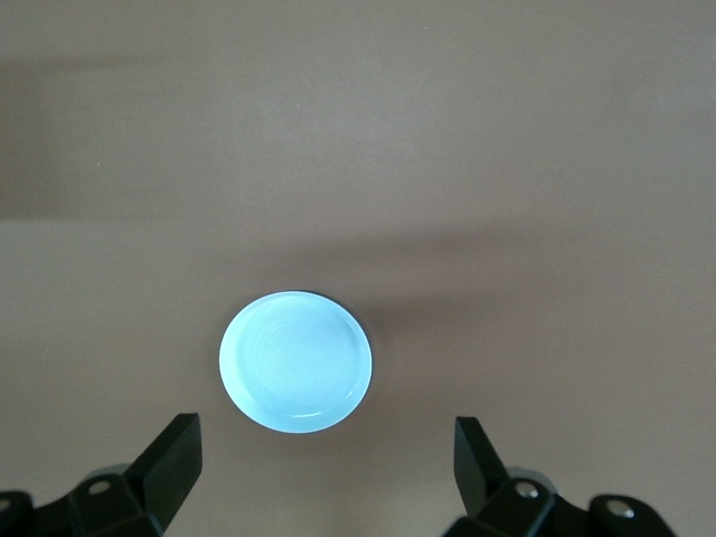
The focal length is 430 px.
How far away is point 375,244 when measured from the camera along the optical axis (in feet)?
1.684

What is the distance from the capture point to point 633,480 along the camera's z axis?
572 mm

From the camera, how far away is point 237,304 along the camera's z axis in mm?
529

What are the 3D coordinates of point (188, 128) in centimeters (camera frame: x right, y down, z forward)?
(-19.5, -16.1, 48.8)

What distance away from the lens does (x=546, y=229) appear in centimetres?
50.8

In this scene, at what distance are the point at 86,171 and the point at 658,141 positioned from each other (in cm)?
65.8

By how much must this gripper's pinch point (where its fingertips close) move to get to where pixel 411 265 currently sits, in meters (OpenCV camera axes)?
(0.071, -0.065, 0.354)

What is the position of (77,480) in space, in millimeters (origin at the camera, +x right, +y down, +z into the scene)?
(-381, 283, 576)

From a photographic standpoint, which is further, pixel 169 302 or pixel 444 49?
pixel 169 302

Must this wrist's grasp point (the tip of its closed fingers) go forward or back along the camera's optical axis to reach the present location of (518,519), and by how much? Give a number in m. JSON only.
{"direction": "back", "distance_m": 0.068}

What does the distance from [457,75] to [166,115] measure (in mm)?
329

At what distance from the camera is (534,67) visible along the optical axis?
47.3cm

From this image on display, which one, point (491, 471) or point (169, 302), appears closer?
point (491, 471)

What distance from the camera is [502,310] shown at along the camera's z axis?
20.77 inches

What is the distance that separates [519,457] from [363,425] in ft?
0.692

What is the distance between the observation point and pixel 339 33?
46.8 centimetres

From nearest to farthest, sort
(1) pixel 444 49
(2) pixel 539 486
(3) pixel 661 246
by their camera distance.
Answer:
(2) pixel 539 486, (1) pixel 444 49, (3) pixel 661 246

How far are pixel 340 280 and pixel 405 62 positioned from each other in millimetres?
256

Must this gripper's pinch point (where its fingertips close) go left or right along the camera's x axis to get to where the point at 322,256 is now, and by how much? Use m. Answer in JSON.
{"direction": "left", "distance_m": 0.035}

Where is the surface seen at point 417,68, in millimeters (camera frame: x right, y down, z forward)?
(63, -222, 475)

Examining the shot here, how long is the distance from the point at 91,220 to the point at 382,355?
15.14 inches

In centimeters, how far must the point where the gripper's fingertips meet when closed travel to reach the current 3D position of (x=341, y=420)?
39.8

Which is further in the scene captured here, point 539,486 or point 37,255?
point 37,255

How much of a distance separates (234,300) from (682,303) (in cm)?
54.9

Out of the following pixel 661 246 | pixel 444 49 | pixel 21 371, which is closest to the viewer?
pixel 444 49

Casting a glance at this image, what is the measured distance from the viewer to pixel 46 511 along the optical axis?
0.345 feet

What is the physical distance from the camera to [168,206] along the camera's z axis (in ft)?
1.659
